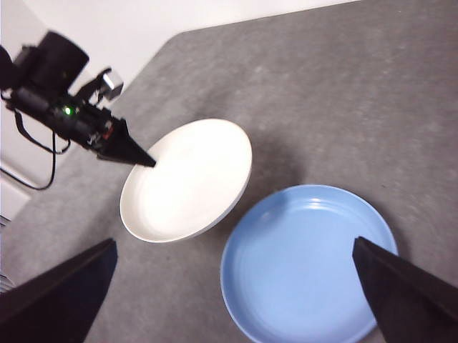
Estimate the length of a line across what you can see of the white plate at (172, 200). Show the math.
Real span ≈ 18.7 cm
Opposite edges: (133, 235), (241, 128)
Span in the image = √((241 - 133)² + (235 - 128)²) = 152 px
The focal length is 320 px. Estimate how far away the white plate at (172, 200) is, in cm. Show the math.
Distance from the camera = focal length · real span / span in the image = 320 · 18.7 / 152 = 39.4 cm
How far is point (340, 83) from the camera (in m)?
0.538
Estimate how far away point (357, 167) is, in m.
0.429
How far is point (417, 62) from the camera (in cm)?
49.2
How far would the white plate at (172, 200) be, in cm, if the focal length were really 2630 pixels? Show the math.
Distance from the camera = focal length · real span / span in the image = 2630 · 18.7 / 152 = 323.6 cm
